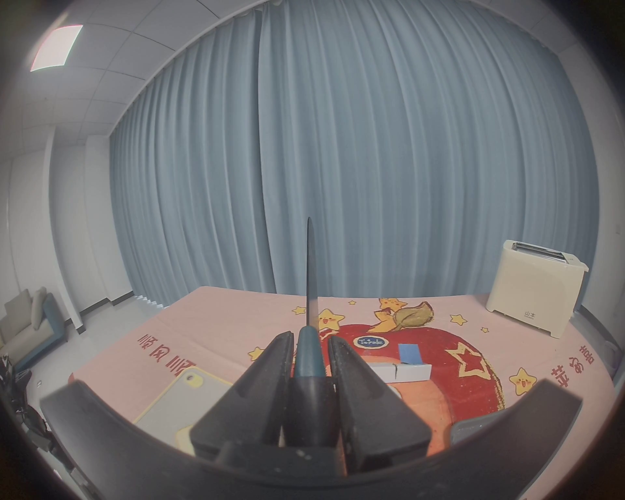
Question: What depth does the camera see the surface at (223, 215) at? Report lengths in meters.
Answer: roughly 1.060 m

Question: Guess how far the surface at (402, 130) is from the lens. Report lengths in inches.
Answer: roughly 25.2 in

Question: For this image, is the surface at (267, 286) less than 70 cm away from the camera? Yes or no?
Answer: no

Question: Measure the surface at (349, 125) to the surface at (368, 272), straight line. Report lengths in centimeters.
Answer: roughly 77.7 cm

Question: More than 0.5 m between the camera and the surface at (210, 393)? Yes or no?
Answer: no

